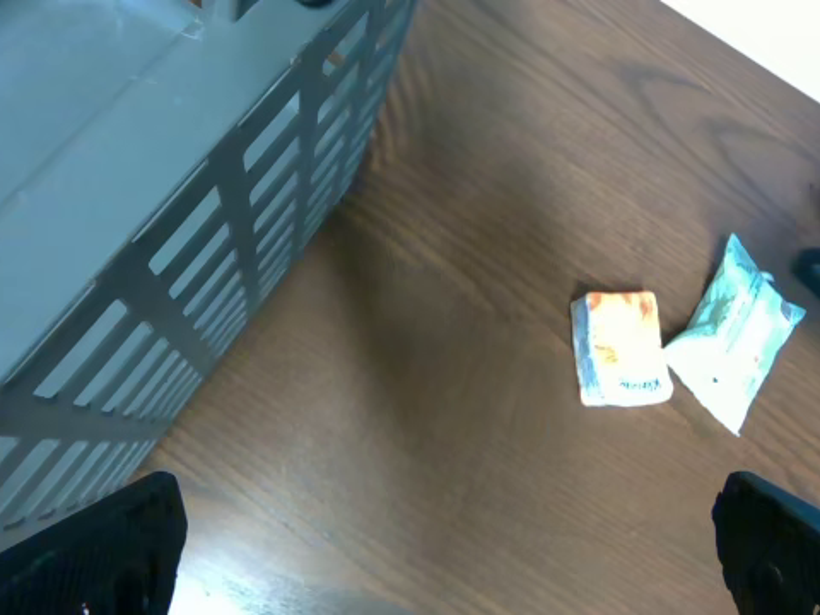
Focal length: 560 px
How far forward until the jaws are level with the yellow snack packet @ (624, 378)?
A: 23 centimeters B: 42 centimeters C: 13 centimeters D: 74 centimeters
A

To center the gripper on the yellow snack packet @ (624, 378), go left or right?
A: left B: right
B

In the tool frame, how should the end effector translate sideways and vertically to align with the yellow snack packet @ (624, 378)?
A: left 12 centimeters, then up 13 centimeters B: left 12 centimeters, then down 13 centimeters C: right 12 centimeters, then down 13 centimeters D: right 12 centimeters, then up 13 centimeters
C

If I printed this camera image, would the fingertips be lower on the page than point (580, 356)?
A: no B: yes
B

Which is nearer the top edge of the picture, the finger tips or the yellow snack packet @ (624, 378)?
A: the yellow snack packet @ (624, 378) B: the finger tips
A

